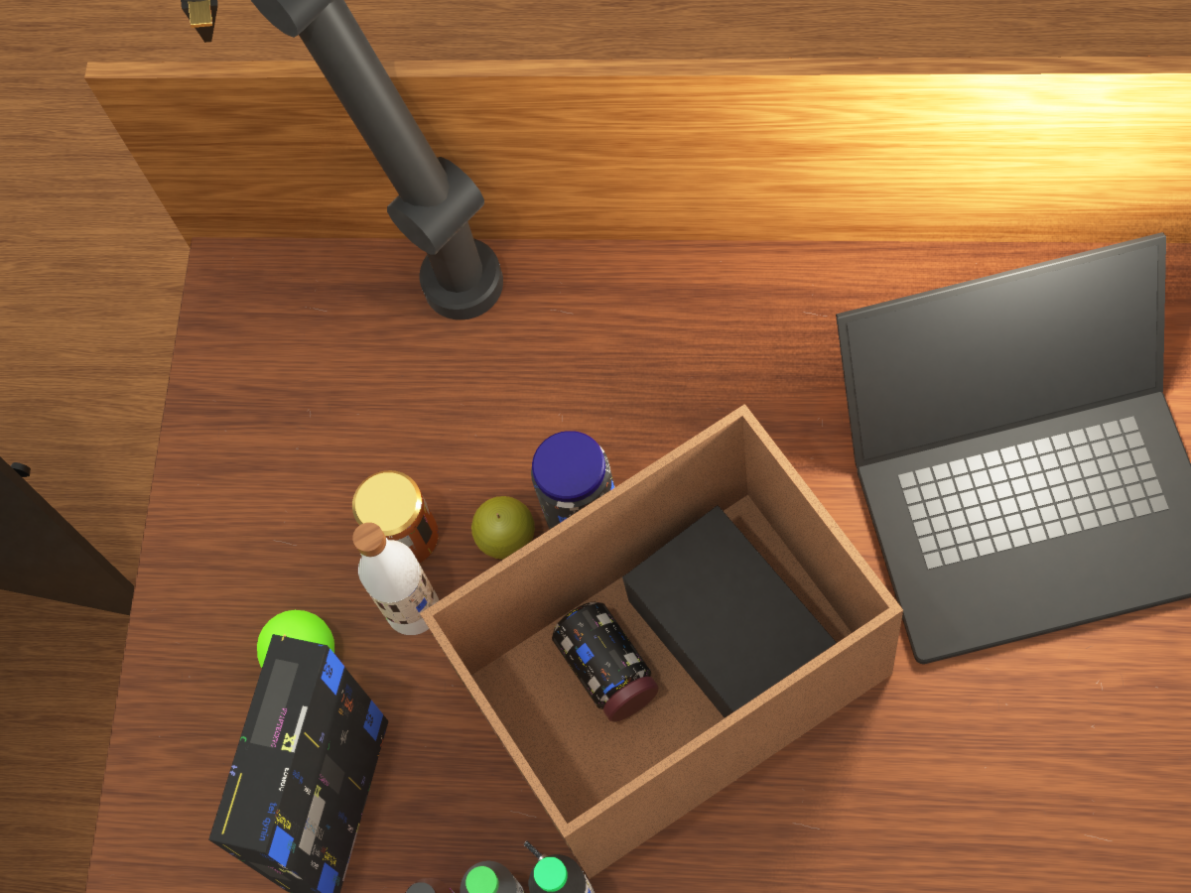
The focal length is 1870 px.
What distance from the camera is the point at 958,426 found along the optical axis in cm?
201.7

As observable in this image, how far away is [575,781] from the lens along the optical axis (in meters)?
1.941

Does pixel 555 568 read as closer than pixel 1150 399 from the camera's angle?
Yes

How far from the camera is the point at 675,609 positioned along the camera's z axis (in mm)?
1915

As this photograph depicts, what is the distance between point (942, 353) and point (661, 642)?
42.4 centimetres

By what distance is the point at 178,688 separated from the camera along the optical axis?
79.80 inches

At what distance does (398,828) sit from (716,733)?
0.407 meters

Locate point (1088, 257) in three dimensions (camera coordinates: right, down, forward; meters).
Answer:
(0.500, -0.192, 1.896)

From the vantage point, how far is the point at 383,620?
2.033 m

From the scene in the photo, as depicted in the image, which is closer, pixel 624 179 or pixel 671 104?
pixel 671 104

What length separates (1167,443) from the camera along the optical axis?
6.591 ft

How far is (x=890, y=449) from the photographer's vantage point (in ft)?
6.640

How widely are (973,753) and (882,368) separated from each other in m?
0.407

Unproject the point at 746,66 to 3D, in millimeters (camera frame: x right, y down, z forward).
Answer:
(151, -378, 1861)

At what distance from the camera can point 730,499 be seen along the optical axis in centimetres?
202.4

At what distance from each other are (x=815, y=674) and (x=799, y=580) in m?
0.255

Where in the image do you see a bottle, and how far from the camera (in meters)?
(558, 876), 1.739 meters
